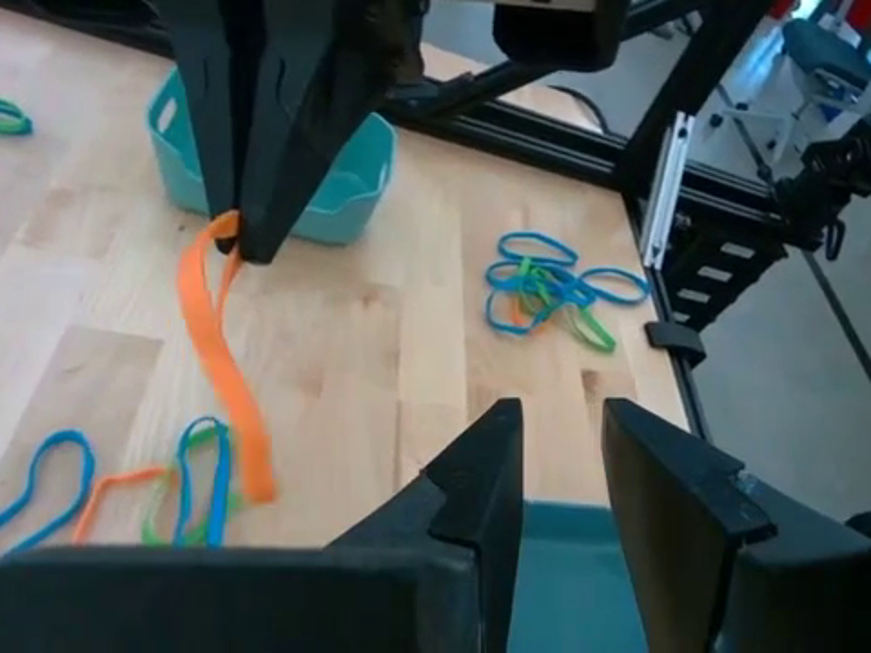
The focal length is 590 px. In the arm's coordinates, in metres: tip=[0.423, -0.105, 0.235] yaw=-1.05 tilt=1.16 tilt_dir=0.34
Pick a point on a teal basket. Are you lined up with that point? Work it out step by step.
Teal basket: at (336, 214)
Going straight down, the gripper lands: below the picture
Offset right in the picture ≈ -0.066 m
Offset up in the picture ≈ 0.277 m
Picture right, in the arm's axes = (cos(yaw), sin(yaw)) = (cos(-1.05), sin(-1.05)) = (0.498, -0.867)
Picture up, in the arm's axes = (-sin(yaw), cos(yaw)) = (0.867, 0.498)
Move = offset right × picture right + offset up × picture up = -0.066 × (0.498, -0.867) + 0.277 × (0.867, 0.498) = (0.207, 0.195) m
Goal = tip + move = (0.423, -0.105) + (0.207, 0.195) = (0.630, 0.090) m
Length of the move = √(0.207² + 0.195²) = 0.284 m
Lined up (within 0.02 m)? 0.284 ≥ 0.02, so no
